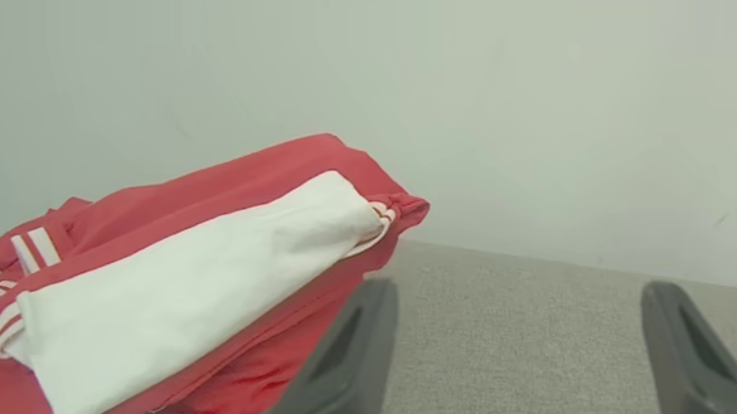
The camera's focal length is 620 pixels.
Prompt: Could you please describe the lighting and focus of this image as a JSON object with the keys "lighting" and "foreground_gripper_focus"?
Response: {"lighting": "soft and even", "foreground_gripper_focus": "blurry"}

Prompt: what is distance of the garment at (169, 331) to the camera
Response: 25.5 cm from the camera.

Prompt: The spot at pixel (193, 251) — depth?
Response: Roughly 27.4 cm from the viewpoint.

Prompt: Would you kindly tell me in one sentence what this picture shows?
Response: A red and white garment with striped trim lies on a grey textured surface in front of a plain pale wall, with two blurry grey gripper fingers in the foreground.

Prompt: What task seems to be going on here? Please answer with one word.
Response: Folding

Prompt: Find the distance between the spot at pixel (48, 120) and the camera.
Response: It's 74.3 cm away.

